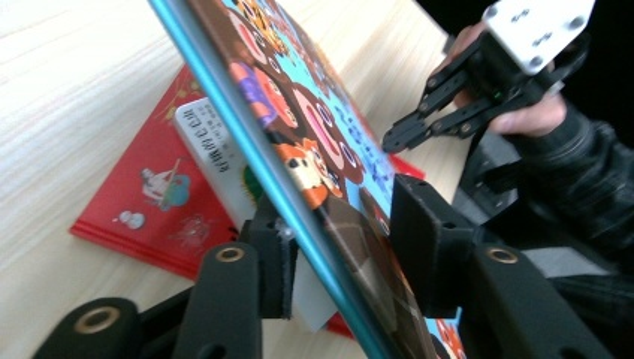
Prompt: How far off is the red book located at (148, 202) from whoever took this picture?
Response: approx. 20.7 cm

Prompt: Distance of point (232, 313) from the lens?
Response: approx. 5.3 cm

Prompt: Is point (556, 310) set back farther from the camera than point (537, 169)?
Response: no

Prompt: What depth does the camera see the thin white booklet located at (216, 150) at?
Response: approx. 21.8 cm

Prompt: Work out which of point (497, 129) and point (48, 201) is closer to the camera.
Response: point (48, 201)

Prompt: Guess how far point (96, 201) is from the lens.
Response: approx. 19.4 cm

